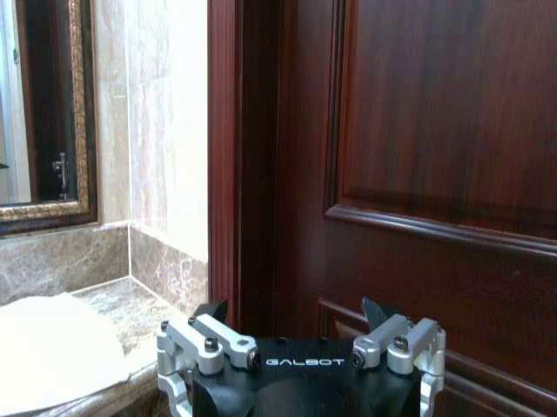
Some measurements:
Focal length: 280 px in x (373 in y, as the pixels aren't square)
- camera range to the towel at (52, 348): 50 centimetres.
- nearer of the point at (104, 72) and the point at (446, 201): The point at (446, 201).
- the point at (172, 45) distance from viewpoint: 66 centimetres.
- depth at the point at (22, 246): 63 centimetres.
